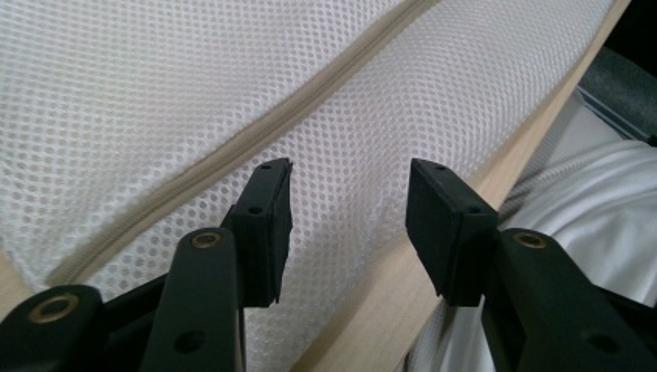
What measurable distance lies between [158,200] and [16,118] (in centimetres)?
6.6

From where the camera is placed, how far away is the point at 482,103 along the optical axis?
0.168 metres

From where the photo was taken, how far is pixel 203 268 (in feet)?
0.204

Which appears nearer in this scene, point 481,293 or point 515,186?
point 481,293

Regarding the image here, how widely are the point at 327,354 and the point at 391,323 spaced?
0.092ft

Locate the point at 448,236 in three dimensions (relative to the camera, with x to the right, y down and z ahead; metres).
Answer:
(0.029, 0.012, 0.080)

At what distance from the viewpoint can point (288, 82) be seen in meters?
0.152

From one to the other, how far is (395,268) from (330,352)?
0.042m

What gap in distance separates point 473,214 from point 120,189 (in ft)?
0.395

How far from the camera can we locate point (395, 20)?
0.588 ft

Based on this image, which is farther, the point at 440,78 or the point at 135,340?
the point at 440,78

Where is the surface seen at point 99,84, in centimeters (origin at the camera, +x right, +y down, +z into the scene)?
(-10.0, -4.4, 14.5)

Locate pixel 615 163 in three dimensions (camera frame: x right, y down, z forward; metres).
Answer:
(0.218, -0.017, 0.253)

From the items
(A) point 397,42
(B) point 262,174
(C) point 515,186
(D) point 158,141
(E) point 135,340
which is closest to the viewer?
(E) point 135,340

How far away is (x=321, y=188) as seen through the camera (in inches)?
5.75

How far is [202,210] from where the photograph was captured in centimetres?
12.5

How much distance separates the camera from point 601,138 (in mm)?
281

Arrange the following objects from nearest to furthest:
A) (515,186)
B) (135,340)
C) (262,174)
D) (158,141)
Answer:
(135,340)
(262,174)
(158,141)
(515,186)

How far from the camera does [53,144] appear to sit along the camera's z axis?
0.130m

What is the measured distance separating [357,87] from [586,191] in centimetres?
18.3

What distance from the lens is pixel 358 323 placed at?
134mm

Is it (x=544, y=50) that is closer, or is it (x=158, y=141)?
(x=158, y=141)

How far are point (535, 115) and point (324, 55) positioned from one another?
0.385ft
